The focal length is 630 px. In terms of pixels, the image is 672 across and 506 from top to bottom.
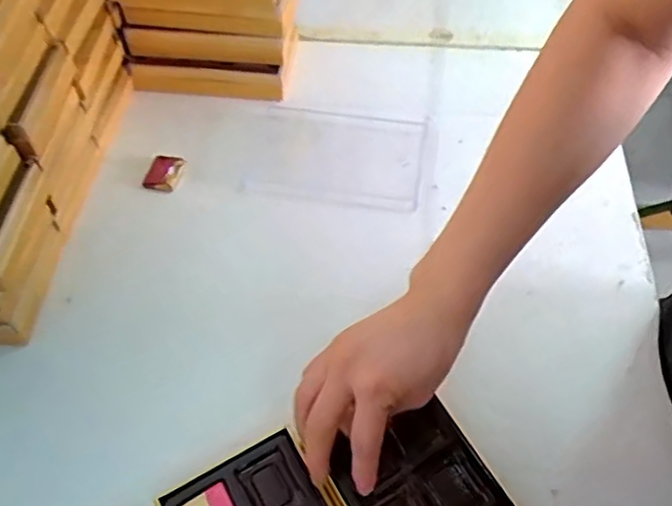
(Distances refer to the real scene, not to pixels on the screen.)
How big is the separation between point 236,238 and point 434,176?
0.20 metres

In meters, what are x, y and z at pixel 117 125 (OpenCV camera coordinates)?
(-0.229, -0.133, 0.665)

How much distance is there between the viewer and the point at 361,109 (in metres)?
0.68

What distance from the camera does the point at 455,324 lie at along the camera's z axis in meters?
0.40

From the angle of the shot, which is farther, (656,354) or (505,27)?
(505,27)

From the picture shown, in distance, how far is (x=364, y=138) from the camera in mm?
660

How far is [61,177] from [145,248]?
9.5 cm

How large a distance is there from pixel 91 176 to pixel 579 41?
0.47 metres

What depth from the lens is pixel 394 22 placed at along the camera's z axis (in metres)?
0.78

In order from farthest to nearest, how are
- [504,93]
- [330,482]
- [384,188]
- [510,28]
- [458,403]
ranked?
[510,28] > [504,93] > [384,188] > [458,403] > [330,482]

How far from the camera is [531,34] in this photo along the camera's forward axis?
756 mm

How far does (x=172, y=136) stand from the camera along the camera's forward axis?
669 millimetres

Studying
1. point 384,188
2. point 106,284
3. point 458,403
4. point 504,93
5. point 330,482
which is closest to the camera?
point 330,482

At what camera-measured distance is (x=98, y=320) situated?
1.809 feet

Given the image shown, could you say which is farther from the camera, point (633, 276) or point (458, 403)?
point (633, 276)

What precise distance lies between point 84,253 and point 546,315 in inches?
16.07

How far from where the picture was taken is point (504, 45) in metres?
0.75

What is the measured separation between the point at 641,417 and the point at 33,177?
1.696 feet

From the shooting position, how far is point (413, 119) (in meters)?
0.67

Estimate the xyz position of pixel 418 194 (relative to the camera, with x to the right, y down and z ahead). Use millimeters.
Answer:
(80, -57, 617)

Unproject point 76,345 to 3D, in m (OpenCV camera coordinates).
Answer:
(-0.224, 0.080, 0.546)

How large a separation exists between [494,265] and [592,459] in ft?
0.61

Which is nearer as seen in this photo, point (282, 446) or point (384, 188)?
point (282, 446)
